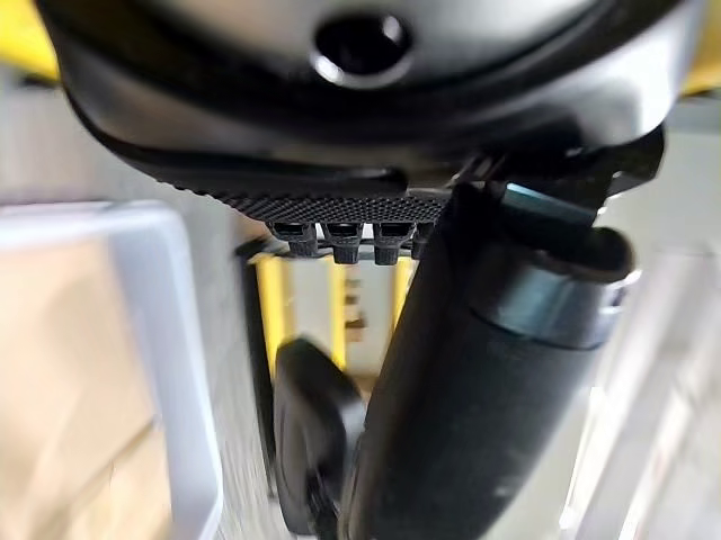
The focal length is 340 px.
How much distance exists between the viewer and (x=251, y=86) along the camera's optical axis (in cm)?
5.0

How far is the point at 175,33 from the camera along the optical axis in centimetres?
4.4

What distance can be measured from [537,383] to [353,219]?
0.203ft

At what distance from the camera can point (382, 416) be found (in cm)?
8.4

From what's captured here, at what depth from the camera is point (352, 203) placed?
0.084m

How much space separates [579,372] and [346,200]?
6.0 centimetres

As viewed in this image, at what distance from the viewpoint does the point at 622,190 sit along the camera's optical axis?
0.061 metres

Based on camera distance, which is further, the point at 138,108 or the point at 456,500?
the point at 456,500

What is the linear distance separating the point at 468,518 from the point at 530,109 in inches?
3.50

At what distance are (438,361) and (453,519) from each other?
4.4 centimetres

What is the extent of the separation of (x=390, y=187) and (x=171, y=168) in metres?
0.040

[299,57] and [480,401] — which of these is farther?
[480,401]

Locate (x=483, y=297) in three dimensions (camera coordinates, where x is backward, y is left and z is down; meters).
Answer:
(-0.062, -0.020, 0.002)

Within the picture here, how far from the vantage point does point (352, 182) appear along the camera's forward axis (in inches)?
2.49

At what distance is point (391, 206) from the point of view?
84mm

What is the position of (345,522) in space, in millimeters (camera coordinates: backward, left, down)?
(-127, 11, 88)

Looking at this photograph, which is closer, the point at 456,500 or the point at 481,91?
the point at 481,91

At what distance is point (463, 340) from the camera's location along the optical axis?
6.6cm

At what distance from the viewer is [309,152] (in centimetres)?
5.7

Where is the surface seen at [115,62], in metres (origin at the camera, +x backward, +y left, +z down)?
(-0.046, 0.035, -0.030)

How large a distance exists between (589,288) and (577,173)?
0.063 feet
